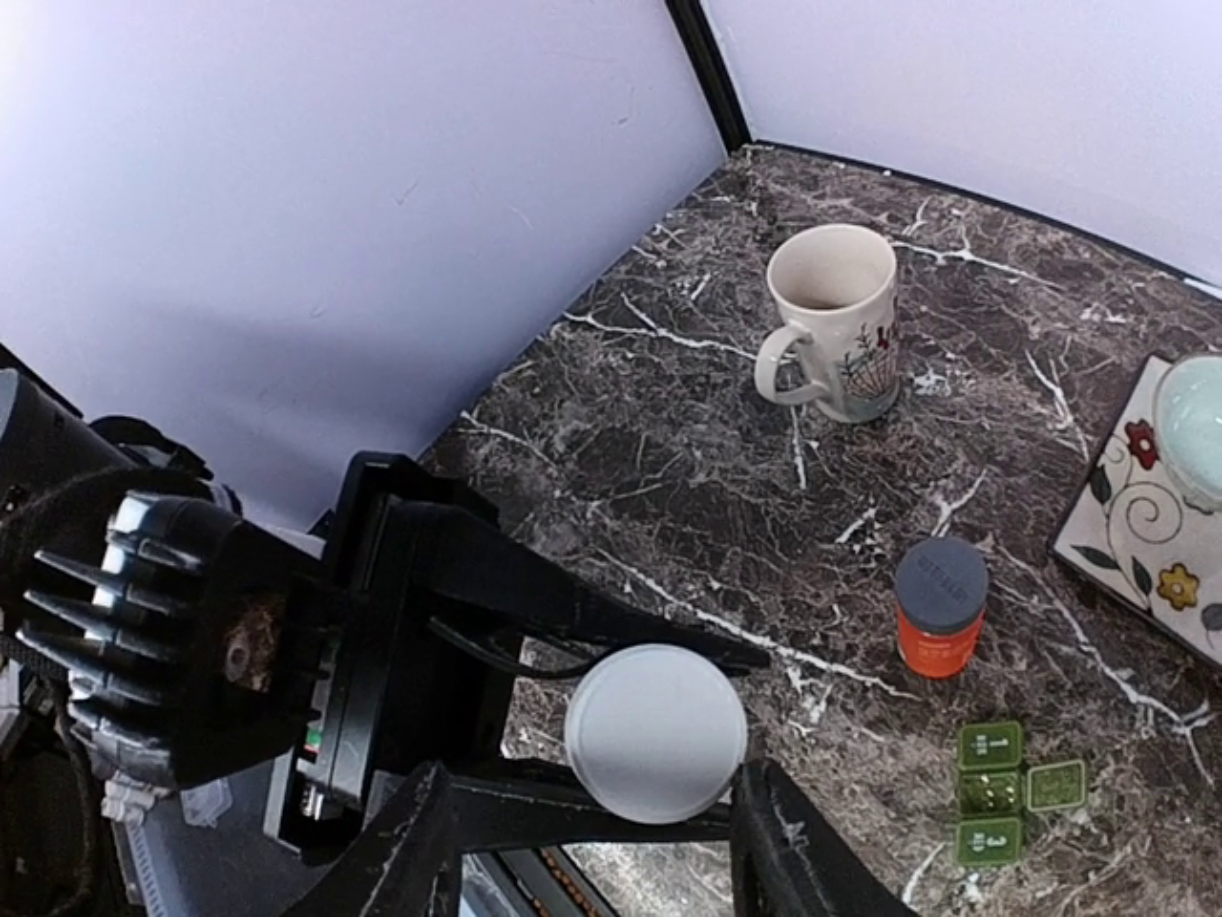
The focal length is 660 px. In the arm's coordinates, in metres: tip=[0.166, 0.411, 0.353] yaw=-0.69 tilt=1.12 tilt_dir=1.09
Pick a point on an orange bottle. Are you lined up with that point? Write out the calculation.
Orange bottle: pixel (944, 574)
Where the gripper would land if lowered straight down: (600, 793)
Error right in the image ≈ 0.096 m
Error up in the image ≈ 0.121 m
Image right, in the arm's axes = (cos(yaw), sin(yaw)) = (cos(-0.69), sin(-0.69)) = (0.771, -0.637)
Image up, in the arm's axes = (-sin(yaw), cos(yaw)) = (0.637, 0.771)
Move = error right · image right + error up · image up = 0.096 · (0.771, -0.637) + 0.121 · (0.637, 0.771) = (0.151, 0.032) m
Goal = tip + move = (0.166, 0.411) + (0.151, 0.032) = (0.317, 0.443) m
Length of the move = √(0.151² + 0.032²) = 0.154 m
Lined up (within 0.02 m)? 0.154 ≥ 0.02, so no
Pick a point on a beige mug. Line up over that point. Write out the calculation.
Beige mug: pixel (833, 272)
Where the gripper would land if lowered straight down: (600, 793)
Error right in the image ≈ 0.090 m
Error up in the image ≈ 0.366 m
Image right, in the arm's axes = (cos(yaw), sin(yaw)) = (cos(-0.69), sin(-0.69)) = (0.771, -0.637)
Image up, in the arm's axes = (-sin(yaw), cos(yaw)) = (0.637, 0.771)
Move = error right · image right + error up · image up = 0.090 · (0.771, -0.637) + 0.366 · (0.637, 0.771) = (0.303, 0.225) m
Goal = tip + move = (0.166, 0.411) + (0.303, 0.225) = (0.469, 0.636) m
Length of the move = √(0.303² + 0.225²) = 0.377 m
Lined up already (within 0.02 m)? 0.377 ≥ 0.02, so no
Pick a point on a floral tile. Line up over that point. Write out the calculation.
Floral tile: pixel (1131, 533)
Where the gripper would land if lowered straight down: (600, 793)
Error right in the image ≈ 0.256 m
Error up in the image ≈ 0.149 m
Image right, in the arm's axes = (cos(yaw), sin(yaw)) = (cos(-0.69), sin(-0.69)) = (0.771, -0.637)
Image up, in the arm's axes = (-sin(yaw), cos(yaw)) = (0.637, 0.771)
Move = error right · image right + error up · image up = 0.256 · (0.771, -0.637) + 0.149 · (0.637, 0.771) = (0.292, -0.048) m
Goal = tip + move = (0.166, 0.411) + (0.292, -0.048) = (0.458, 0.363) m
Length of the move = √(0.292² + (-0.048)²) = 0.296 m
Lined up already (within 0.02 m)? 0.296 ≥ 0.02, so no
